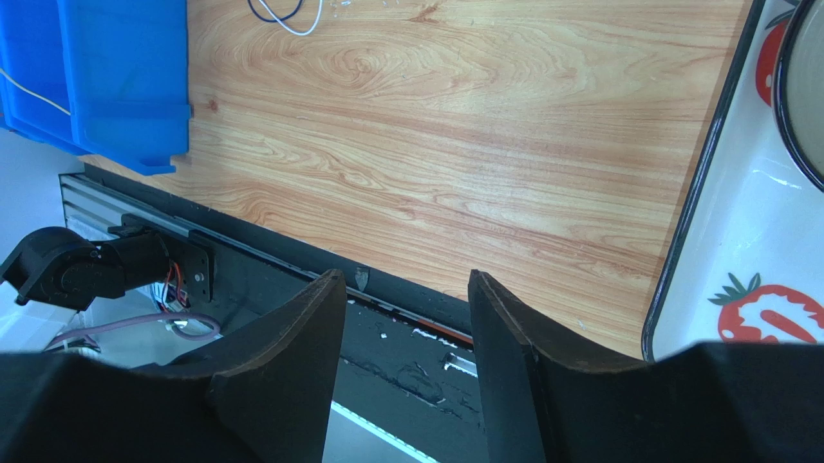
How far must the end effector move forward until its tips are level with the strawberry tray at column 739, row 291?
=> The strawberry tray is 36 mm ahead.
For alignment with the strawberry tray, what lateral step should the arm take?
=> I'd say 183 mm right.
